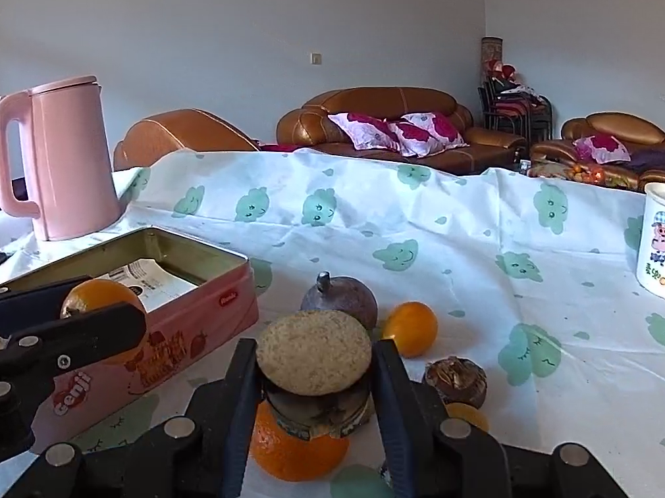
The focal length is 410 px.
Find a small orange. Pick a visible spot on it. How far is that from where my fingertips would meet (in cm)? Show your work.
Where the fingertips would meet: at (316, 358), depth ≈ 12.9 cm
Small orange: at (412, 326), depth ≈ 24.4 cm
Forward = object depth - fingertip depth = 24.4 - 12.9 = 11.5 cm
Right of the fingertips ≈ 6.1 cm
Down from the fingertips ≈ 1.3 cm
Distance = √(forward² + right² + down²) = √(11.5² + 6.1² + 1.3²) = 13.1 cm
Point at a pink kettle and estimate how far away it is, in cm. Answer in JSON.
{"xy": [72, 199], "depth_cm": 47.2}
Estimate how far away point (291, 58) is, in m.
2.80
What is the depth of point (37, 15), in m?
1.68
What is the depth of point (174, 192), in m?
0.56
